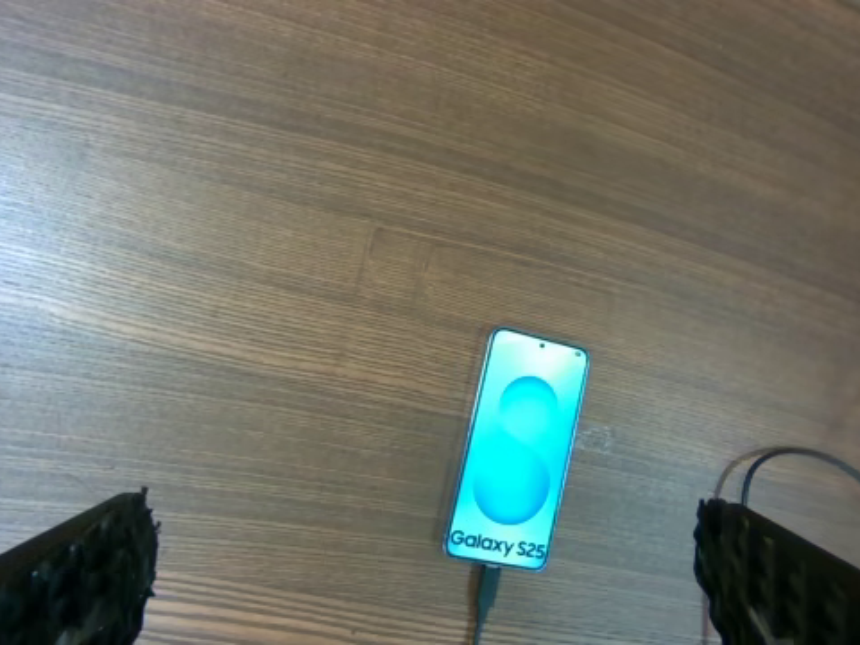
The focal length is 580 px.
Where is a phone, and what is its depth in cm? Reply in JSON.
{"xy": [533, 378], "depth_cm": 37.5}
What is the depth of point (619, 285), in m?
0.405
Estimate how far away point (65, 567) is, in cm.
7.3
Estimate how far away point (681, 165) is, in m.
0.423
